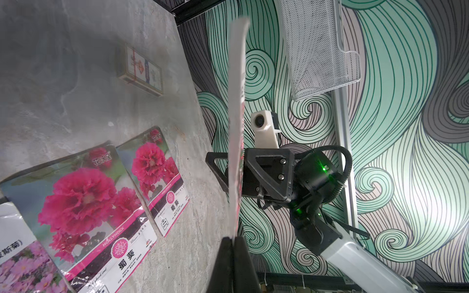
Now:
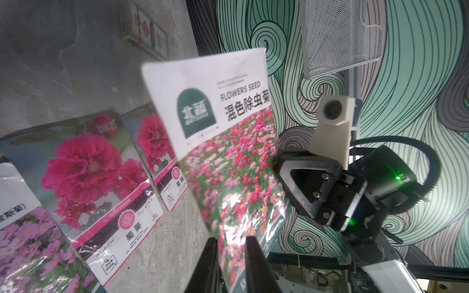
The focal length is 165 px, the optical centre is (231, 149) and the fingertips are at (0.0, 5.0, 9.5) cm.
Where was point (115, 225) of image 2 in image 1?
[107, 254]
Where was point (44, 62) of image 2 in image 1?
[47, 108]
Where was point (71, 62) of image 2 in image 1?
[71, 104]
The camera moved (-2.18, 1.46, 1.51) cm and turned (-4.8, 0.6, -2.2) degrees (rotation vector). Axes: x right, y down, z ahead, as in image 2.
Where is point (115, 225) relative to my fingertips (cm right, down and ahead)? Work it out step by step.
Match in image 1: (107, 254)
Lens distortion: small
Without the rotation = (107, 254) rotated by (4.8, -0.6, 2.2) degrees = (107, 232)
Parallax in x = 107 - 115 = -8 px, too small to triangulate
Depth by eye ≈ 21.3 cm
Right of the camera ≈ -15.1 cm
Down from the camera ≈ 9.2 cm
From the fingertips = (right, down, depth) - fingertips = (-15.1, 9.2, 21.3) - (0.0, 5.0, 9.5) = (-15.1, 4.2, 11.8) cm
Between the fingers? no
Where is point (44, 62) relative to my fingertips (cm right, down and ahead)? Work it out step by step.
Match in image 1: (47, 108)
Lens distortion: small, but non-square pixels can throw off triangulation
Depth by eye ≈ 16.6 cm
Right of the camera ≈ -18.9 cm
Down from the camera ≈ -8.3 cm
From the fingertips = (right, down, depth) - fingertips = (-18.9, -8.3, 16.6) - (0.0, 5.0, 9.5) = (-18.9, -13.3, 7.1) cm
Between the fingers? no
